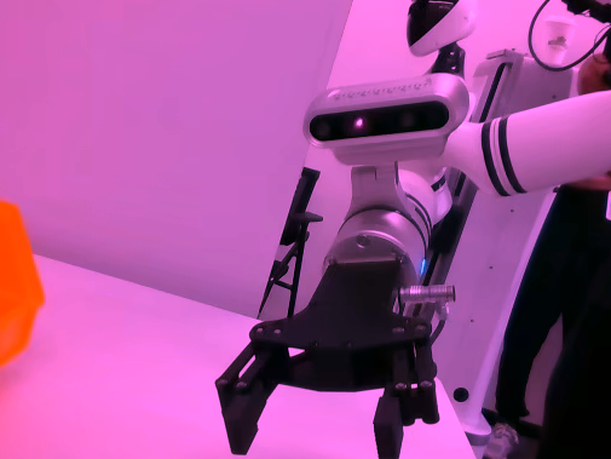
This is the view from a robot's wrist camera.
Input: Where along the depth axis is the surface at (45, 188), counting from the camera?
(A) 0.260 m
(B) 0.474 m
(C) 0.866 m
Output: C
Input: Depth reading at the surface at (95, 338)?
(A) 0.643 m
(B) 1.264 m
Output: A
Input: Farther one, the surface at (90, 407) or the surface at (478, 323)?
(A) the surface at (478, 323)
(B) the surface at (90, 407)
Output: A
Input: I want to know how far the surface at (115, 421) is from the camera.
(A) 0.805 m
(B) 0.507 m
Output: B
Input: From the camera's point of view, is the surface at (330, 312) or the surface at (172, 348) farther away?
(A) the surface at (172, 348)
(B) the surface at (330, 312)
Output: A
